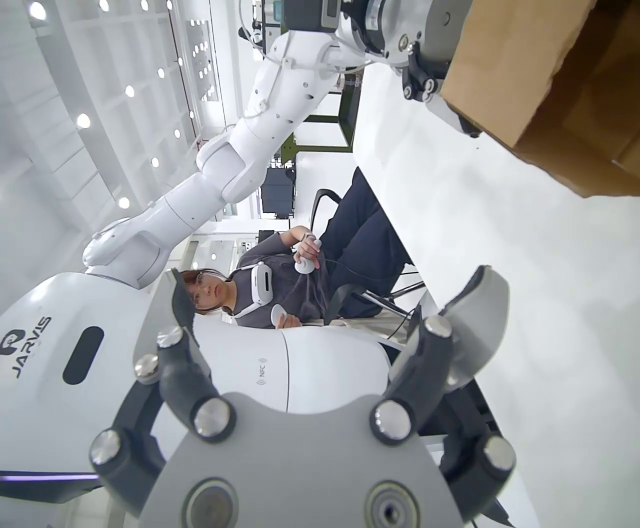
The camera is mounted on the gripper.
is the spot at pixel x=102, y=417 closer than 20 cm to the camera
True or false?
False.
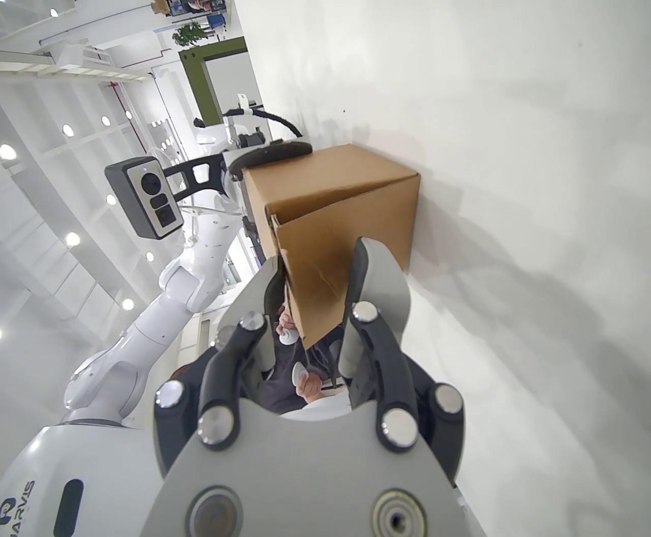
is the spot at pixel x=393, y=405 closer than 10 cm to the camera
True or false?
True.
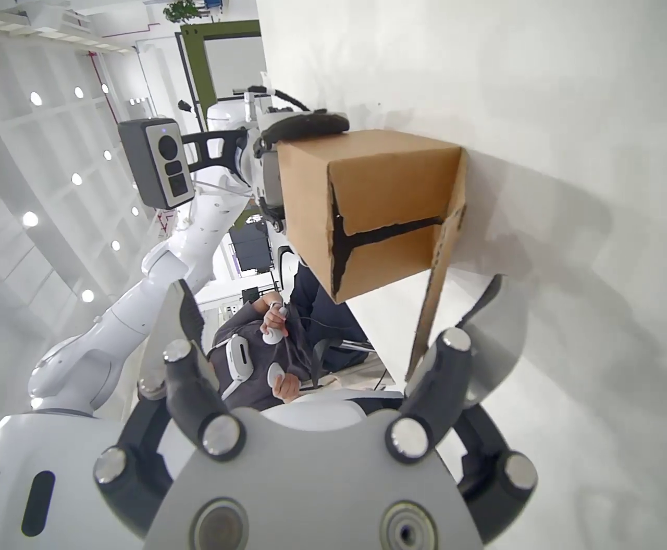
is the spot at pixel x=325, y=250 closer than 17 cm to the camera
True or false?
True.
